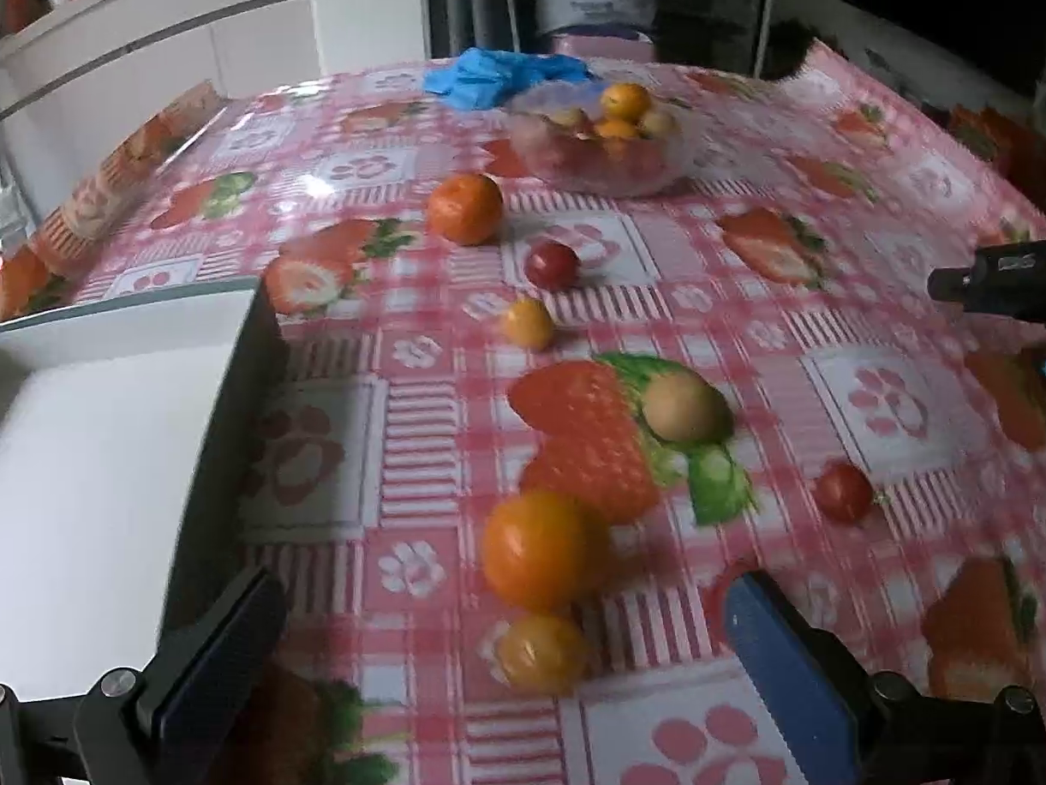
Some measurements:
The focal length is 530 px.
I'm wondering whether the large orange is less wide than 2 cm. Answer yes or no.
No
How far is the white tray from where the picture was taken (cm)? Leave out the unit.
18.3
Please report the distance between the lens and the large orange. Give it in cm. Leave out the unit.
13.0
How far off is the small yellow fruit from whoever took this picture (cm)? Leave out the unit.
12.6
